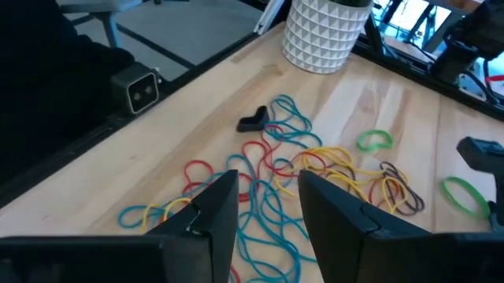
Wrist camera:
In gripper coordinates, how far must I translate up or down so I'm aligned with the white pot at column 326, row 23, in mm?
87 up

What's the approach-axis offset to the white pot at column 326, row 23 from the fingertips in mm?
347

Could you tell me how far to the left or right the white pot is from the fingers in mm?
108 right

